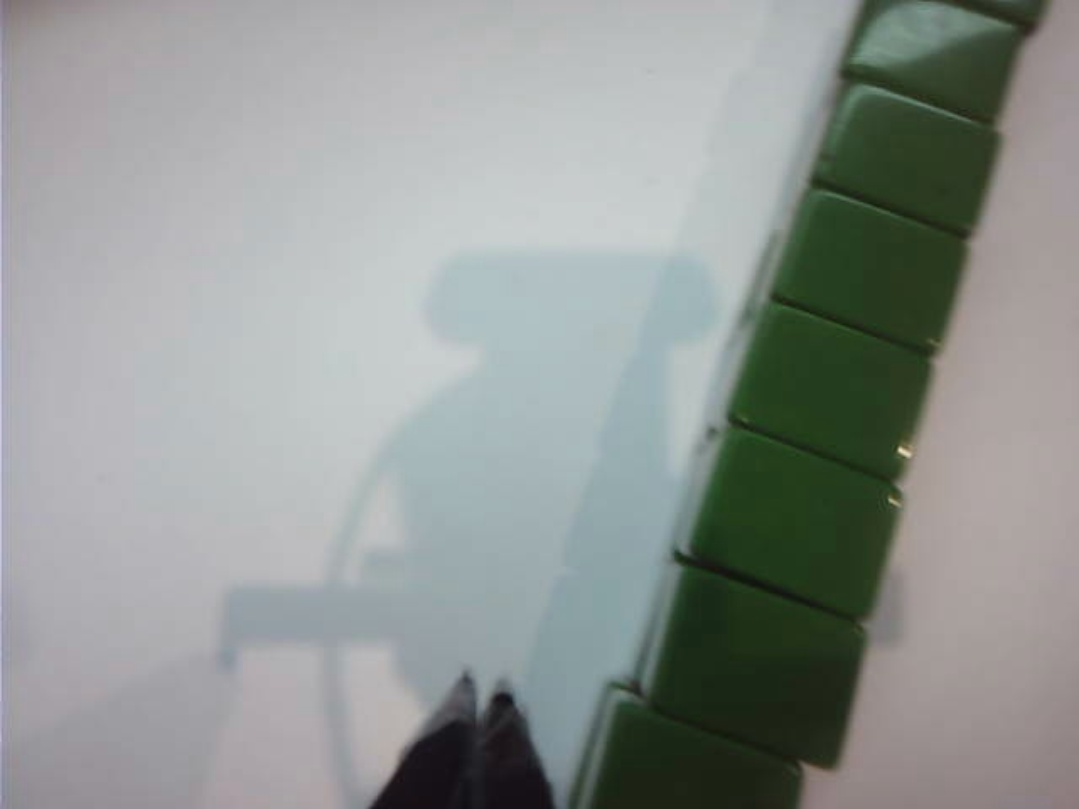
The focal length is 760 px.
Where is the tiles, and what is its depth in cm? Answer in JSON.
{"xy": [835, 388], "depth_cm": 18.6}
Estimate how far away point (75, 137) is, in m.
0.249
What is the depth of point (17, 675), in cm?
21.6
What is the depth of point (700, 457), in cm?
21.1
